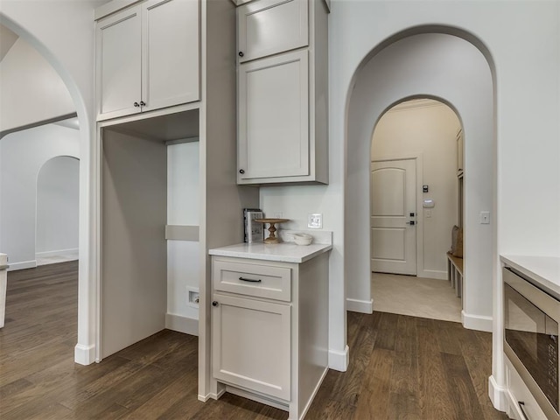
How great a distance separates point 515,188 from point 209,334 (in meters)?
2.01

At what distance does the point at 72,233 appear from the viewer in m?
7.39

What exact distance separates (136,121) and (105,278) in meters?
1.22

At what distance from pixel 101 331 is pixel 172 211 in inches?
44.1

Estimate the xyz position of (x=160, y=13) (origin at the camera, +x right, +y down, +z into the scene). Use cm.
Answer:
(-80, -131, 190)

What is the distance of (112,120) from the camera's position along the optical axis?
2113mm

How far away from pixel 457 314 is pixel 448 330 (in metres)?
0.50

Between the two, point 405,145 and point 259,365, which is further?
point 405,145

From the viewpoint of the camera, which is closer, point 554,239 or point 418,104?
point 554,239

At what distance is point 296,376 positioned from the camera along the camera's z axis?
1542mm

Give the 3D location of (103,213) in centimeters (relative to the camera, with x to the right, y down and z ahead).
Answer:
(-136, 2, 220)

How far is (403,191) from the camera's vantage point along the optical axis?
4.94 metres

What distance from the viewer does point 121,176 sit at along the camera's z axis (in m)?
2.34

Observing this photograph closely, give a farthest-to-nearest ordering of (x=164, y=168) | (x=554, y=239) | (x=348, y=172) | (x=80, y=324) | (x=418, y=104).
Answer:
(x=418, y=104) > (x=348, y=172) > (x=164, y=168) > (x=80, y=324) > (x=554, y=239)

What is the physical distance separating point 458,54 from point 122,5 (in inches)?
118

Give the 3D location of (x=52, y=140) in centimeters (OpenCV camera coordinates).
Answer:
(-450, -138, 566)

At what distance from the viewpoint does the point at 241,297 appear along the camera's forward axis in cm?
168

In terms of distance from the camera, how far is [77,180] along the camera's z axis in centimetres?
759

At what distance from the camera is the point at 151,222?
8.59 ft

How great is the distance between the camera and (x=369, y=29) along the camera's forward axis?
6.58 ft

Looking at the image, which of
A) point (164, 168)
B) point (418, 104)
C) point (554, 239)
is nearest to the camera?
point (554, 239)

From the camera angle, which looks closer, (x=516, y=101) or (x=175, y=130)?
(x=516, y=101)

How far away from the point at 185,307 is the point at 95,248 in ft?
3.15
